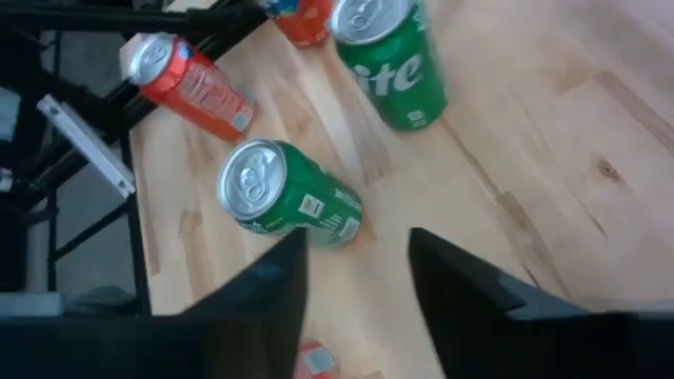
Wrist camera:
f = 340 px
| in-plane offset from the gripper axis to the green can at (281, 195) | 43 millimeters to the left, then 22 millimeters down |
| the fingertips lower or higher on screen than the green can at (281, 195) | lower |
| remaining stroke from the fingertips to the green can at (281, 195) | 96 millimeters |
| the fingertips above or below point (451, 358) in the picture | above |
